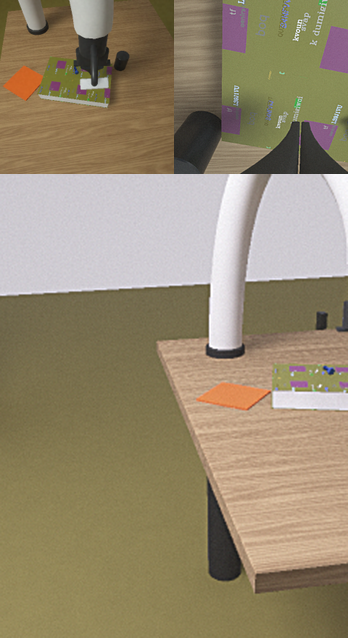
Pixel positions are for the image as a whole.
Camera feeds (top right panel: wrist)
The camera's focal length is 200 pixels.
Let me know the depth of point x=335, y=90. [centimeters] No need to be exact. 15 cm.
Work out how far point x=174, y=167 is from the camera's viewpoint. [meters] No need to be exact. 0.20 m.
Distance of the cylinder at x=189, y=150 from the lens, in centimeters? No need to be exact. 20 cm.
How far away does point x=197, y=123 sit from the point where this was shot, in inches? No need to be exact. 9 in.
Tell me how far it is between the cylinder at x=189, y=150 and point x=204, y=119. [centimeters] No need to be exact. 4 cm.
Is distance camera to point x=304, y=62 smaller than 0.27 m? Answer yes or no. Yes.
